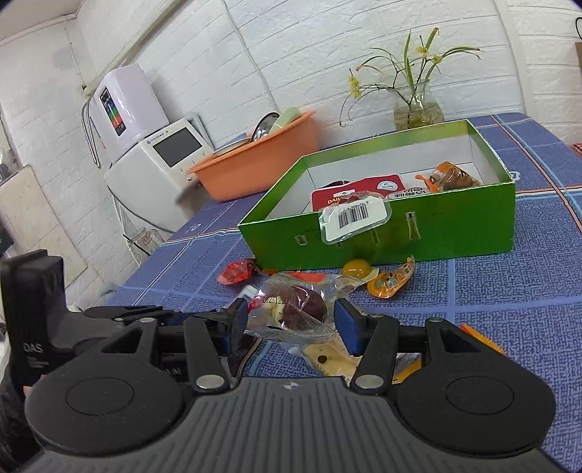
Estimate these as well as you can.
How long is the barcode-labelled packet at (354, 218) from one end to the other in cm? 6.2
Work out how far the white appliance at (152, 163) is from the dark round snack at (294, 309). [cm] 76.6
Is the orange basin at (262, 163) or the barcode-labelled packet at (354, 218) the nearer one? barcode-labelled packet
